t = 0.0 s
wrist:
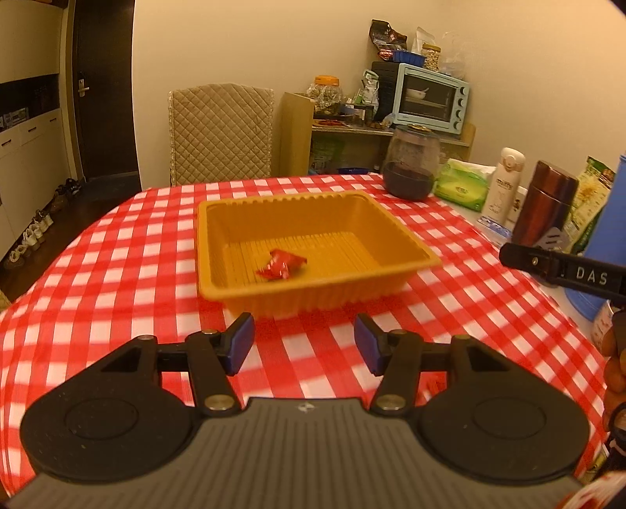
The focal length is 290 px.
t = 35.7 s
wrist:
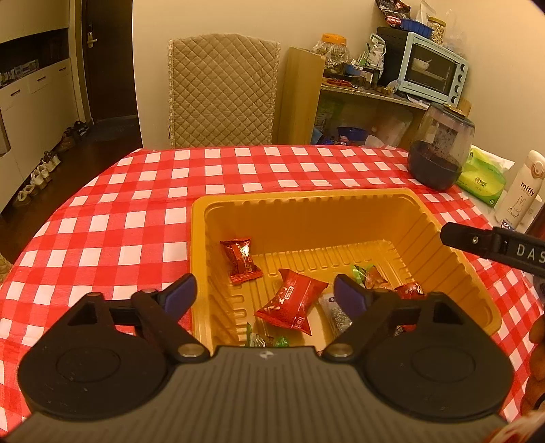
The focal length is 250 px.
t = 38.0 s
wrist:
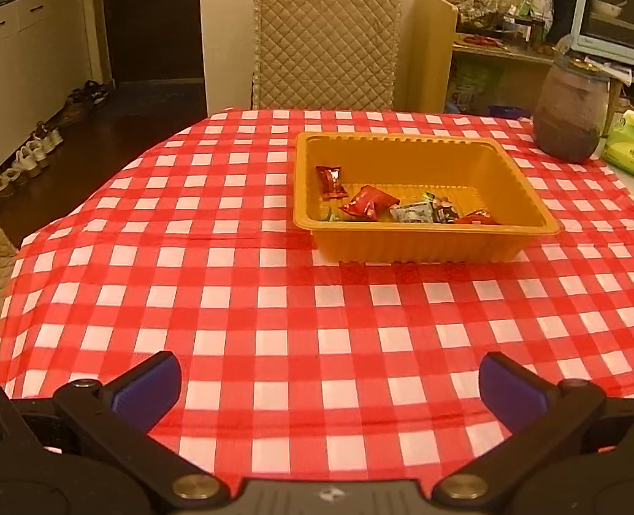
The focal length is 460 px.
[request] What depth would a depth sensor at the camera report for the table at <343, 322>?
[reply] around 0.424 metres
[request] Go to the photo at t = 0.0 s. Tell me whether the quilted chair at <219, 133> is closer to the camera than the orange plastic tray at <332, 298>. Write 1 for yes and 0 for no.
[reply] 0
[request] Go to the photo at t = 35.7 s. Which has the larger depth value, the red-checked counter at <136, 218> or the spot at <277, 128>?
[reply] the spot at <277, 128>
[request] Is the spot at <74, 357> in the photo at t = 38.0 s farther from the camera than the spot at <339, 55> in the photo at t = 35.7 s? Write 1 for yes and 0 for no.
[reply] 0
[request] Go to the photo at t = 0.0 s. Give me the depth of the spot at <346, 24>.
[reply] around 1.161 metres
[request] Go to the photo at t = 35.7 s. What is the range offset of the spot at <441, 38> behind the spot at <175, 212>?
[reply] around 0.443 metres
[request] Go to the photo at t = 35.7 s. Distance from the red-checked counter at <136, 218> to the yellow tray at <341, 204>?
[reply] around 0.257 metres
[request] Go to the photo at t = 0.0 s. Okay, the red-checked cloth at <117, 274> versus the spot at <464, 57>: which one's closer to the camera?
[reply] the red-checked cloth at <117, 274>
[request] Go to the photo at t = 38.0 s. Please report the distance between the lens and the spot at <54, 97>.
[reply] around 2.418 metres
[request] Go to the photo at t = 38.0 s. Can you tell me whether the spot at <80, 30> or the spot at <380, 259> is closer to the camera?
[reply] the spot at <380, 259>
